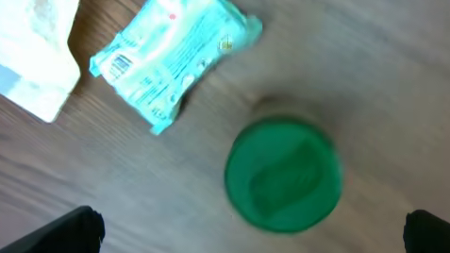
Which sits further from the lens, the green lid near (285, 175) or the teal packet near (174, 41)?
teal packet
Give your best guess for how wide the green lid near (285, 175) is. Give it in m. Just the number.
0.063
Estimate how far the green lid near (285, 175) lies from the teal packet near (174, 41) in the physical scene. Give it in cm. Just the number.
12.5
